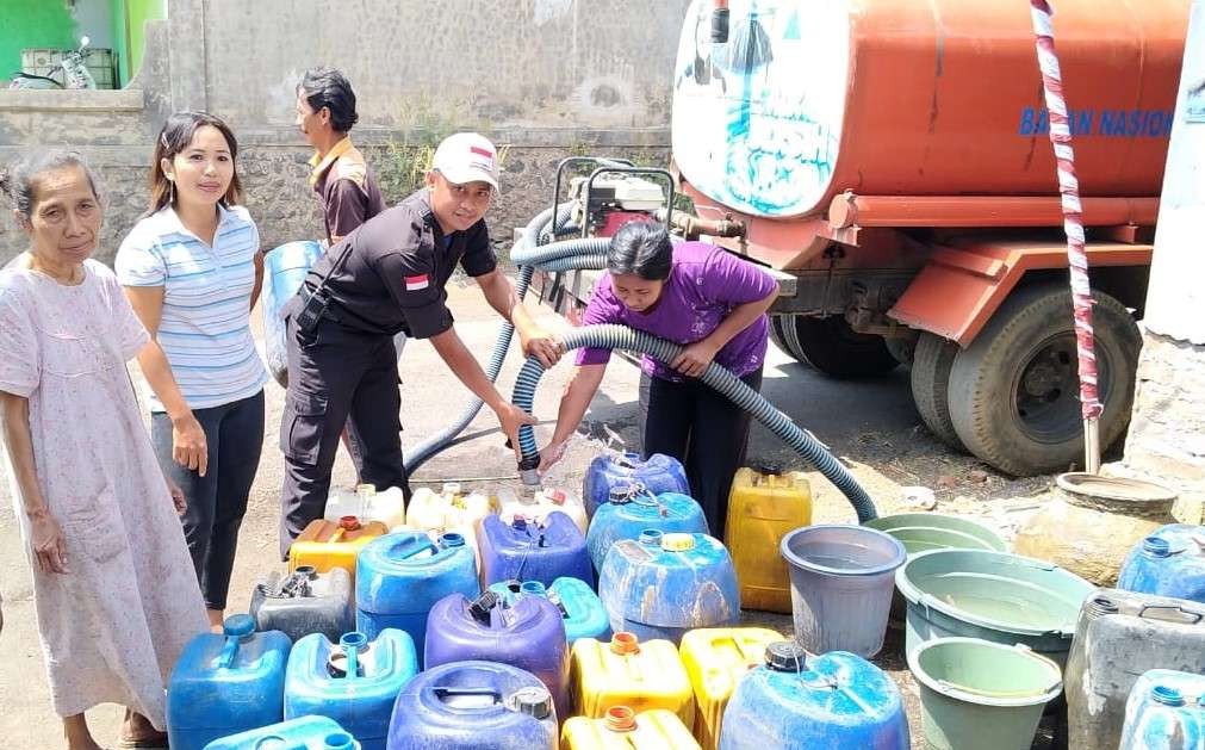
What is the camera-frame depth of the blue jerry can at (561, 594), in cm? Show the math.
Edge pixels: (510, 580), (606, 640)
True size across the line of sight ≈ 30.9 cm
Size in pixels = sqrt((606 - 510)^2 + (640 - 580)^2) = 113 px
Focal length ≈ 1080 px
Depth = focal length * true size / size in pixels = 1080 * 30.9 / 113 = 295.3 cm
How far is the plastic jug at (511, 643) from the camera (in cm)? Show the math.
Edge pixels: (427, 617), (569, 669)
True size across the line of sight ≈ 36.1 cm
Size in pixels = sqrt((569 - 427)^2 + (669 - 617)^2) = 151 px
Depth = focal length * true size / size in pixels = 1080 * 36.1 / 151 = 258.2 cm
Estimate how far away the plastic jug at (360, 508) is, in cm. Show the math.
Edge pixels: (327, 499), (405, 510)
True size across the line of sight ≈ 26.2 cm
Size in pixels = sqrt((405 - 327)^2 + (510 - 499)^2) = 79 px
Depth = focal length * true size / size in pixels = 1080 * 26.2 / 79 = 358.2 cm
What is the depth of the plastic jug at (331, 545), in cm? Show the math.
Edge pixels: (287, 569), (388, 529)
True size across the line of sight ≈ 31.9 cm
Size in pixels = sqrt((388 - 287)^2 + (569 - 529)^2) = 109 px
Depth = focal length * true size / size in pixels = 1080 * 31.9 / 109 = 316.1 cm
